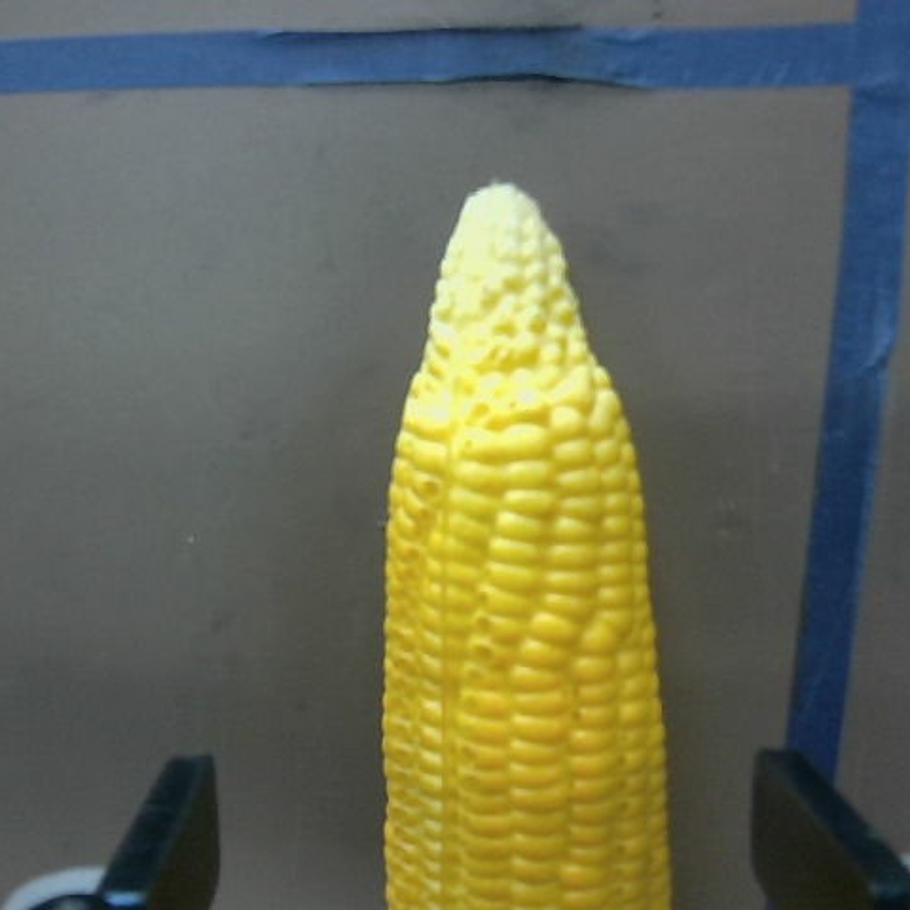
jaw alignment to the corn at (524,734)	0.005 m to the right and 0.018 m up
